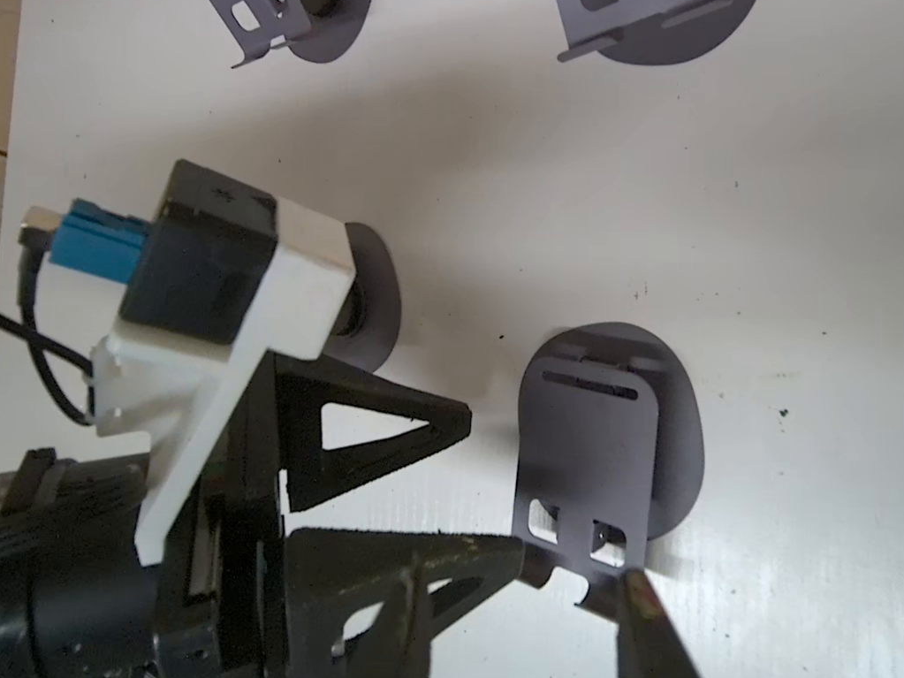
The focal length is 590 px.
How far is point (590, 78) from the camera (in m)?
0.26
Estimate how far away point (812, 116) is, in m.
0.22
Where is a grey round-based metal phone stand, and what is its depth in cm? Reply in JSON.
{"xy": [610, 418], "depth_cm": 23.0}
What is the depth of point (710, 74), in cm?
23.5
